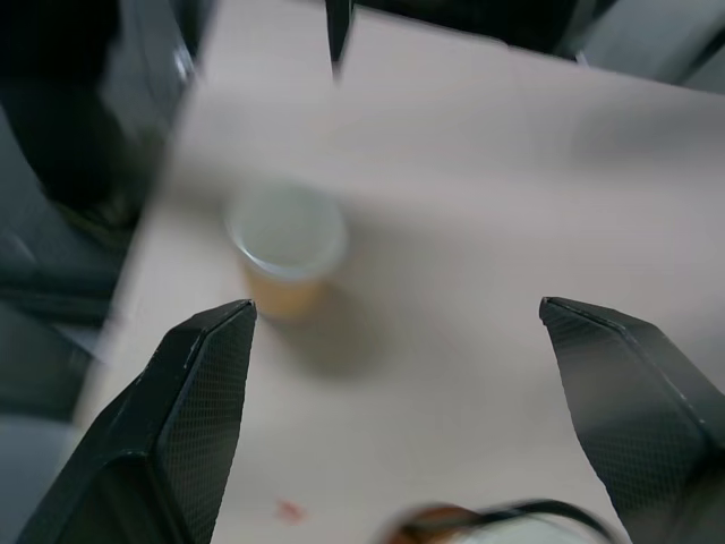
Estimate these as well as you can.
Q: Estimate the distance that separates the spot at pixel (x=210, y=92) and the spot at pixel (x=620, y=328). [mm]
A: 477
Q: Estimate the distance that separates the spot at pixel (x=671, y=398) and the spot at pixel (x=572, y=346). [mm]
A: 27
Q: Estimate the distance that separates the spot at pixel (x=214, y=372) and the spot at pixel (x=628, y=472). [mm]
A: 70
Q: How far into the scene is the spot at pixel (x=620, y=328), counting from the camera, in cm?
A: 7.6
